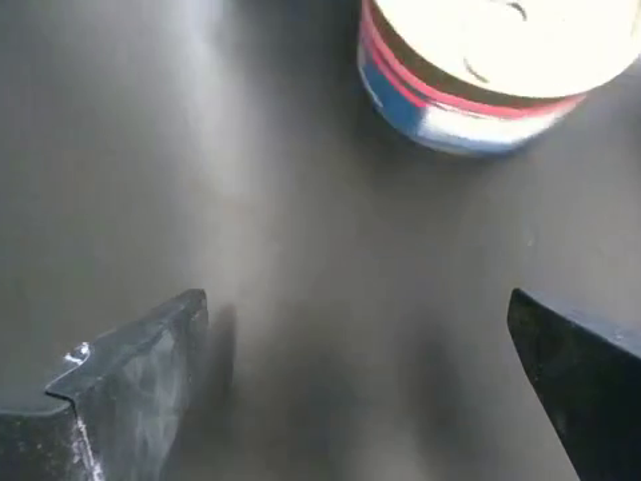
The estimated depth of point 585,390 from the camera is 79 mm.
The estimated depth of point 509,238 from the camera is 153 mm.
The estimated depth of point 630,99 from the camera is 173 mm.
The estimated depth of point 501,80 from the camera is 112 mm.
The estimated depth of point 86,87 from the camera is 158 mm.
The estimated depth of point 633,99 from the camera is 173 mm.
